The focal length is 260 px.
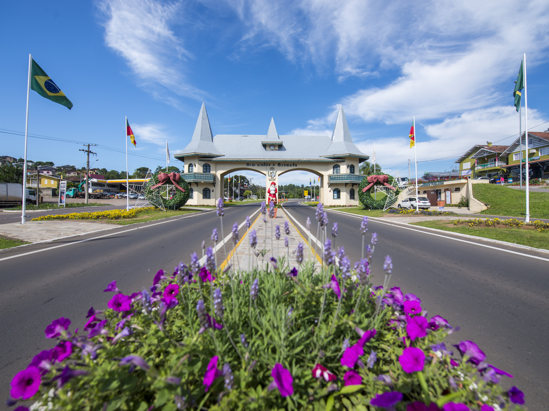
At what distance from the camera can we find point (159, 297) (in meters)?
2.35

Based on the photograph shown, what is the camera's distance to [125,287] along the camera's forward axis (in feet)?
14.3

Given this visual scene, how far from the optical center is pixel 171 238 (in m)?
9.87

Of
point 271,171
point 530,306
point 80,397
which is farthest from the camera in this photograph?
point 271,171

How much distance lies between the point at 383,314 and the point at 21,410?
7.32 ft

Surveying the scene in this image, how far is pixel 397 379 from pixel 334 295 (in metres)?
0.78

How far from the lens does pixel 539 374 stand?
2.36 meters

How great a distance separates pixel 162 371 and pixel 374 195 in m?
28.2

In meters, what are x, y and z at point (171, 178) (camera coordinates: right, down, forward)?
(-9.75, -2.55, 25.01)

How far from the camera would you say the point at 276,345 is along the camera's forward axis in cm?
170

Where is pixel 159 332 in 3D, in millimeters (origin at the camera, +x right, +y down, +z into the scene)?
(-819, 912, 1884)

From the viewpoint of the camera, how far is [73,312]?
3515 mm

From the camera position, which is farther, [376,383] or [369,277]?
[369,277]

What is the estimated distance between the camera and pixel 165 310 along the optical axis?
1972mm

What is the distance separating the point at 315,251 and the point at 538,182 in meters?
48.5

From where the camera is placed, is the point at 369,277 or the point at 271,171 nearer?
the point at 369,277

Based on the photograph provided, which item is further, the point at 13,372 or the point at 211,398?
the point at 13,372

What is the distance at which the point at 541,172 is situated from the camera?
1660 inches

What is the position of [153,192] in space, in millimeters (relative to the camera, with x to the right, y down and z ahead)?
(-11633, -1213, 25327)

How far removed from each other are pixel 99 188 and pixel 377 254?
86.9m

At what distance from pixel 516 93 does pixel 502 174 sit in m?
47.6

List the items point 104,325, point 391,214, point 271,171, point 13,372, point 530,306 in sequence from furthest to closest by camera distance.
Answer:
point 271,171 → point 391,214 → point 530,306 → point 13,372 → point 104,325

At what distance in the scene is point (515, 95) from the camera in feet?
43.6
